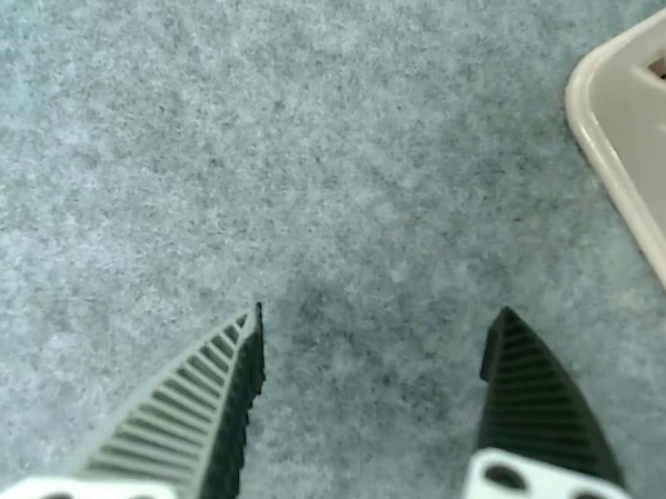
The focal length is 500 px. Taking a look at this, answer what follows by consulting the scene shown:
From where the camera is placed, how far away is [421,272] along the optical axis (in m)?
0.163

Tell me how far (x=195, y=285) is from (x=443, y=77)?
102 mm

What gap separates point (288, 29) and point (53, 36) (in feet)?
0.235

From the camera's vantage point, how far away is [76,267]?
0.158 meters

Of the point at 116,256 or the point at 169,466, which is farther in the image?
the point at 116,256

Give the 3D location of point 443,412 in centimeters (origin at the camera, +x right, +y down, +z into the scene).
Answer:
(3.6, 5.4, 16.7)

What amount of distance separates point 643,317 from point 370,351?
89mm

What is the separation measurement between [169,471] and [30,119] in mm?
126

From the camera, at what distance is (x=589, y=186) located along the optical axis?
0.164 m

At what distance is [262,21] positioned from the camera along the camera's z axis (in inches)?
6.09

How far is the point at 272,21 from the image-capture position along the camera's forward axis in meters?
0.155

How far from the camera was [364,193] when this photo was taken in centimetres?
16.0

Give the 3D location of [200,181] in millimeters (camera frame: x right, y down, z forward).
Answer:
(-42, -21, 158)

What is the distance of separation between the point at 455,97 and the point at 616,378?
0.105m

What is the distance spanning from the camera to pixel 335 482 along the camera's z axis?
6.60 inches

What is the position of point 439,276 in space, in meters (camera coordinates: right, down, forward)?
(0.034, 0.009, 0.163)

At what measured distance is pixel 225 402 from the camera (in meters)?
0.094

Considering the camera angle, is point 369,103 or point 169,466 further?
point 369,103

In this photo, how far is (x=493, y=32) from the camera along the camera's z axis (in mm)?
159

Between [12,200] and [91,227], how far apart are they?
0.025 meters
